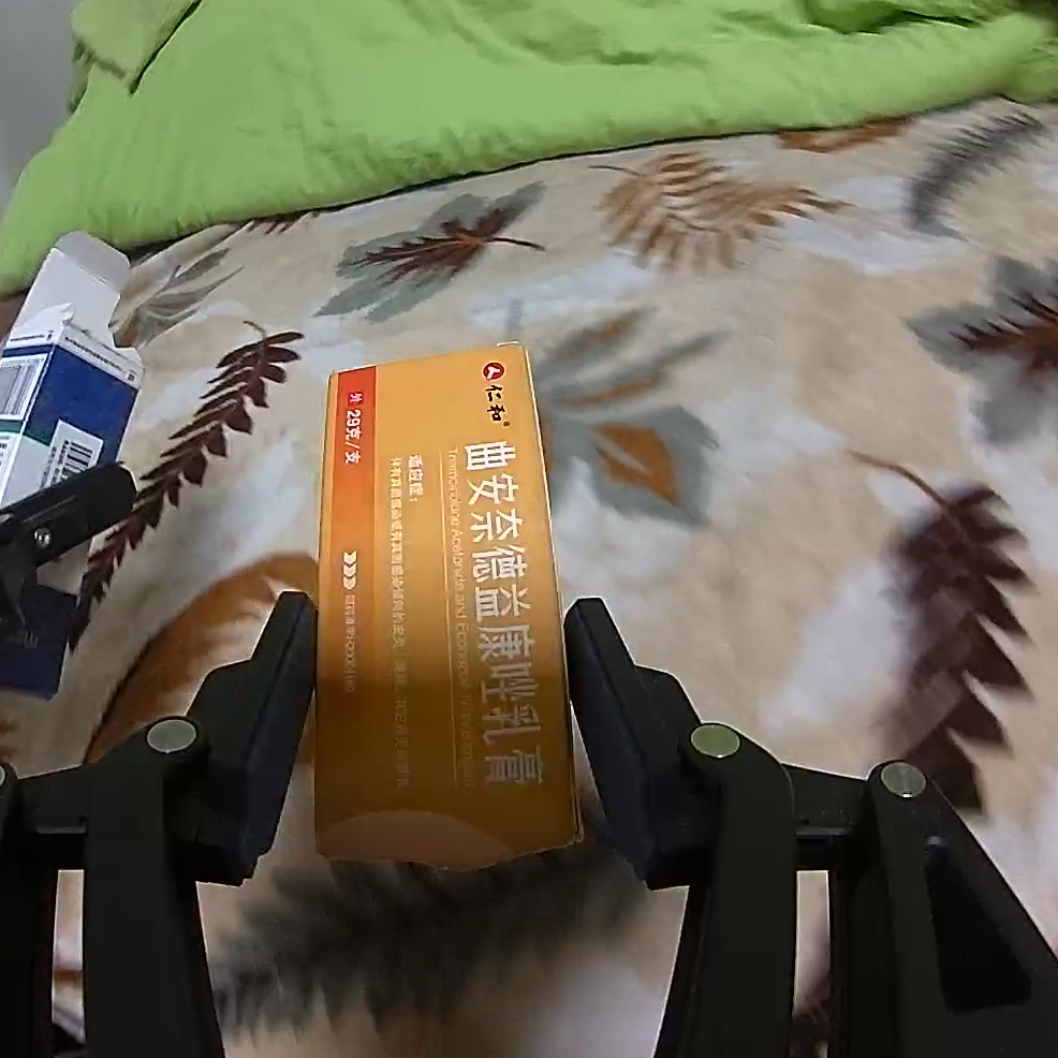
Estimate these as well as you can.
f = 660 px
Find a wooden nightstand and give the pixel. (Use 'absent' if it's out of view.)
absent
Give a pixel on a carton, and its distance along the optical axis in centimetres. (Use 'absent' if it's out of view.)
(53, 397), 16.6 centimetres
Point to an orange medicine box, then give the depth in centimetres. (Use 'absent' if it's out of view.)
(439, 537), 12.2 centimetres
